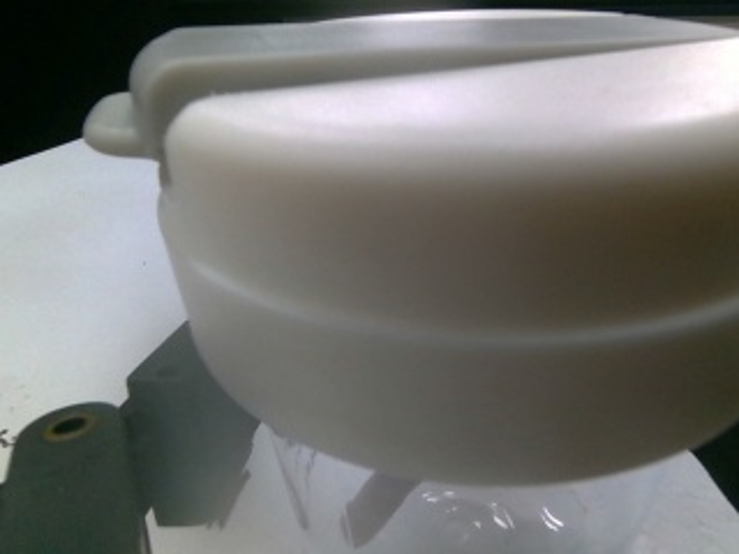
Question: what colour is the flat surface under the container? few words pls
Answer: White

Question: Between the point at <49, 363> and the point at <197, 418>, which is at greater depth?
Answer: Looking at the point at <49, 363> and the point at <197, 418>, the one further back is the point at <49, 363>.

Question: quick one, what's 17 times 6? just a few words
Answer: 102

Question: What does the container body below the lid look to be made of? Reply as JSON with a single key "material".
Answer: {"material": "clear plastic"}

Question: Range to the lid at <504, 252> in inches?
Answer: The estimated depth of the lid at <504, 252> from the camera is 1.8 inches.

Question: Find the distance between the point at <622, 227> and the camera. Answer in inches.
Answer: The point at <622, 227> sits 1.8 inches from the camera.

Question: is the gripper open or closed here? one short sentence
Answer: I can't tell for sure, since only part of the gripper seems to be in view.

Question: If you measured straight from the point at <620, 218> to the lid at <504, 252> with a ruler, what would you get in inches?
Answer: Taking depth into account, the point at <620, 218> and the lid at <504, 252> are 0.4 inches apart.

